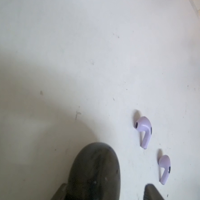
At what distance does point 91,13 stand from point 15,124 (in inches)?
3.97

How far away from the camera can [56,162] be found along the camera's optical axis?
9.5cm

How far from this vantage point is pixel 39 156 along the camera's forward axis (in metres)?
0.089

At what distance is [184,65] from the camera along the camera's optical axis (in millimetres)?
288

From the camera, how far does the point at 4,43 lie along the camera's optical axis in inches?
3.30

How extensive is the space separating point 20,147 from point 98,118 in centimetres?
5.9

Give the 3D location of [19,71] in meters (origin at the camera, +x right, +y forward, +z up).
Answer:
(-0.044, 0.087, 0.015)

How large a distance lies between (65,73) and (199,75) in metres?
0.363

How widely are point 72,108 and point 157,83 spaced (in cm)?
13.9

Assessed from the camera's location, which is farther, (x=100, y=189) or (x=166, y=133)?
(x=166, y=133)

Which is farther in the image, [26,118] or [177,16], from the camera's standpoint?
[177,16]

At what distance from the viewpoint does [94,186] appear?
0.080 m

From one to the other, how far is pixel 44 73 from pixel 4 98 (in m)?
0.026

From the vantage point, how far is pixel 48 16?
0.103 m

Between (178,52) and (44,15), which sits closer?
(44,15)

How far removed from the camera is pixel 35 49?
0.095 meters

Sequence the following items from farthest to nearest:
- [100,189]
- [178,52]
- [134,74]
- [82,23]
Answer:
[178,52], [134,74], [82,23], [100,189]

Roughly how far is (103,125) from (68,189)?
54 mm

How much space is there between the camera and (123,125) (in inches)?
5.62

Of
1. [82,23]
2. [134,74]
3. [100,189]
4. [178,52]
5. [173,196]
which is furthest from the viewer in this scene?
[178,52]

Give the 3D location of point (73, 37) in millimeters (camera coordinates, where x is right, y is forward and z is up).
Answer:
(-19, 115, 43)

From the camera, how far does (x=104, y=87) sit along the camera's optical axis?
131mm

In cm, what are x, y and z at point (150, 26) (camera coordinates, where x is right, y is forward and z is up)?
(7.0, 20.5, 9.2)
